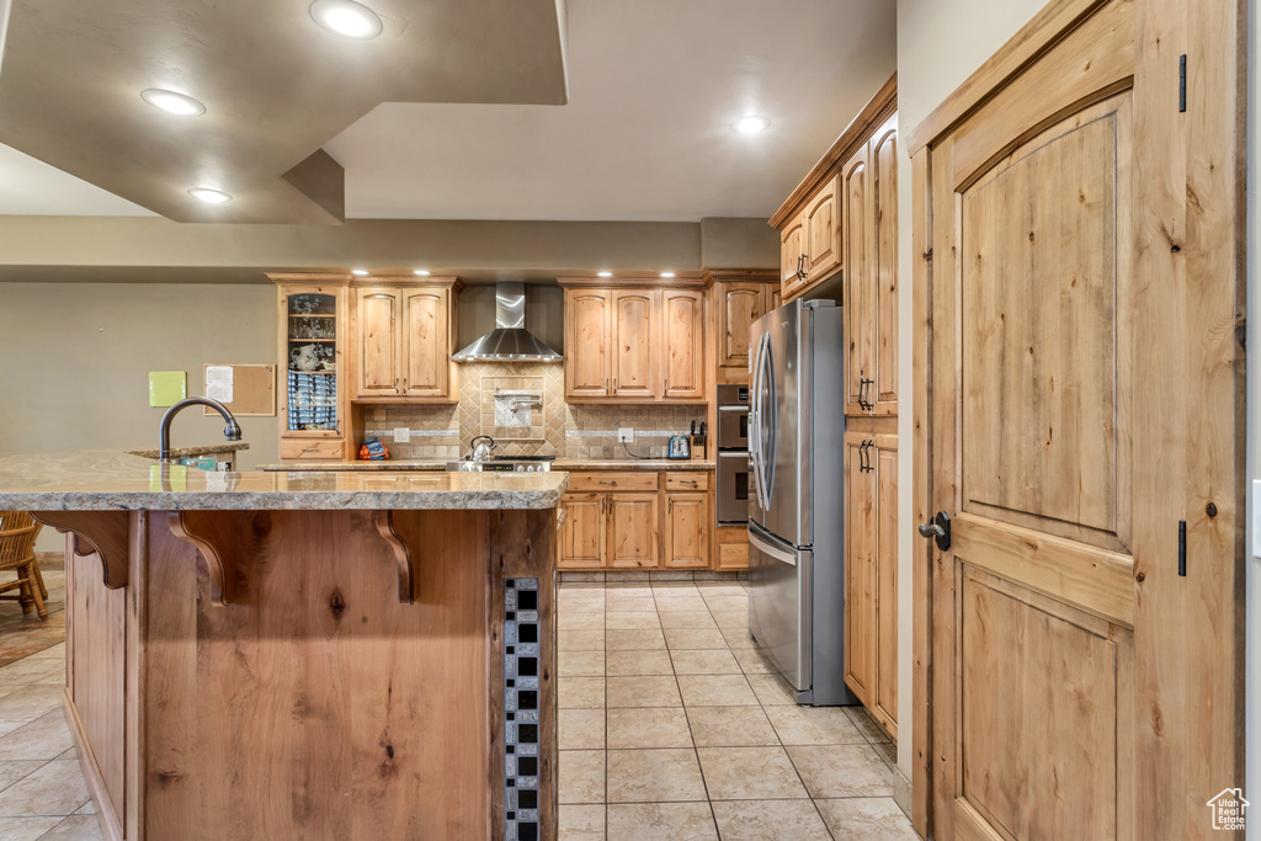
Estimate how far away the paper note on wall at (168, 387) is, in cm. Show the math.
Edge pixels: (149, 389), (186, 389)
Physical size ≈ 30.9 cm
Apparent size = 186 − 149 = 37 px
Focal length ≈ 600 px
Depth = focal length × physical size ÷ apparent size = 600 × 30.9 ÷ 37 = 501.1 cm
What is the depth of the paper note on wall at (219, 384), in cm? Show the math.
Edge pixels: (222, 365), (222, 403)
Physical size ≈ 31.7 cm
Apparent size = 403 − 365 = 38 px
Depth = focal length × physical size ÷ apparent size = 600 × 31.7 ÷ 38 = 500.5 cm
